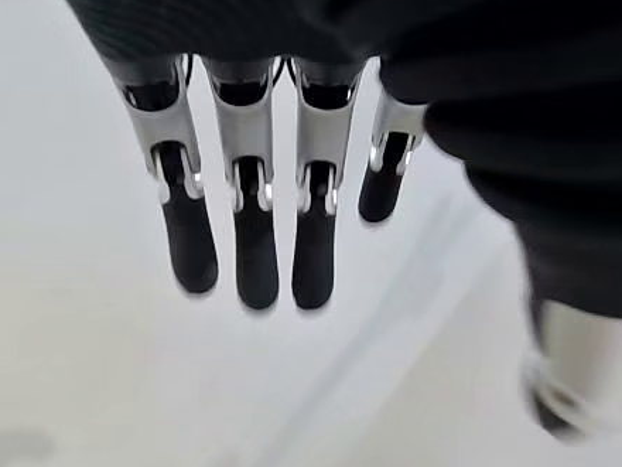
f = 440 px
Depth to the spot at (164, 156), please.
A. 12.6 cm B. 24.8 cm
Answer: A
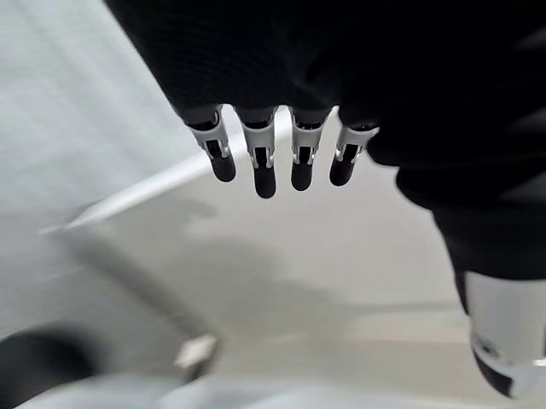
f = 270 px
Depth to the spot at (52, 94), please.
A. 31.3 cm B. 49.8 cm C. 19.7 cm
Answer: A
